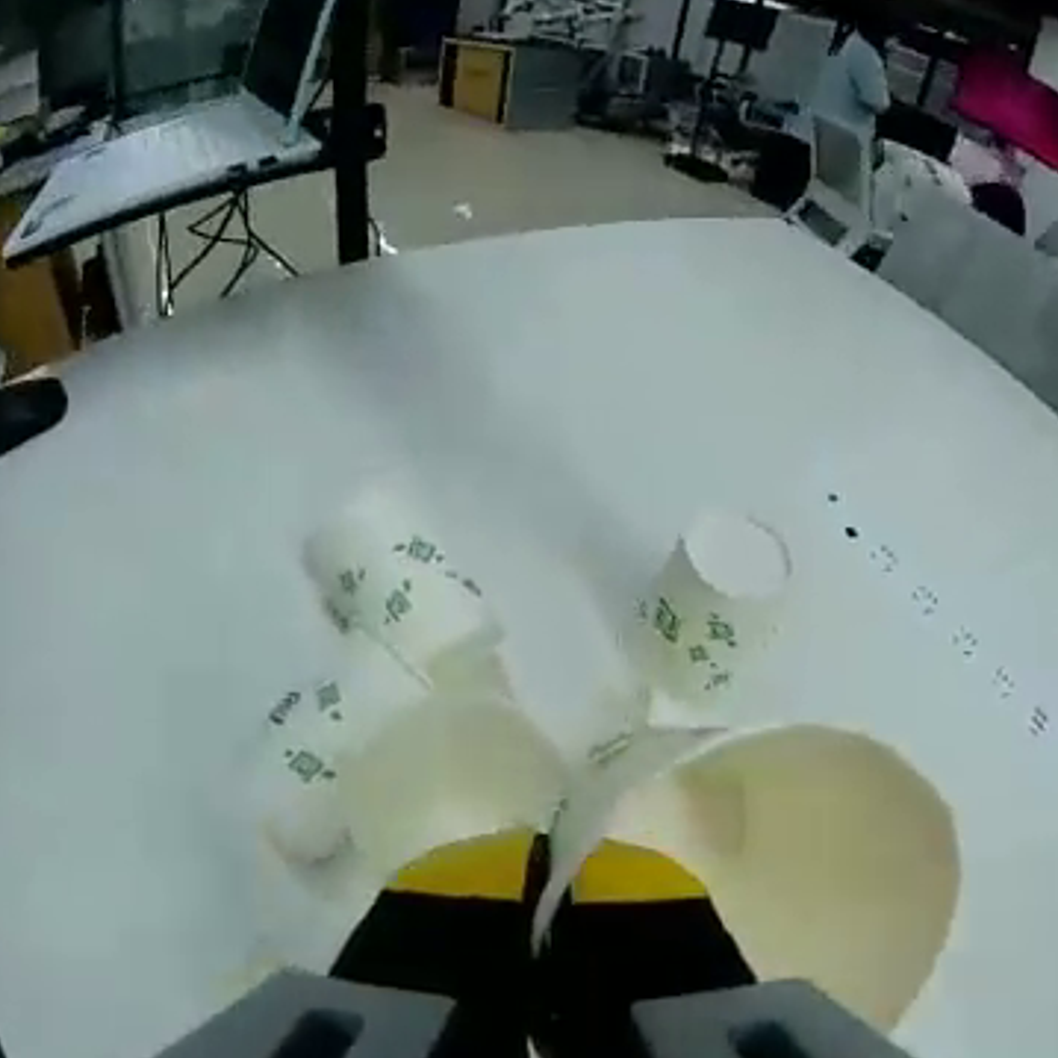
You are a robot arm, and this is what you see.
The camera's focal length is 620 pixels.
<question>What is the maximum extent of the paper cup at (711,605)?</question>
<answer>3.6 inches.</answer>
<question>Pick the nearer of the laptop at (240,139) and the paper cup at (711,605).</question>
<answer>The paper cup.</answer>
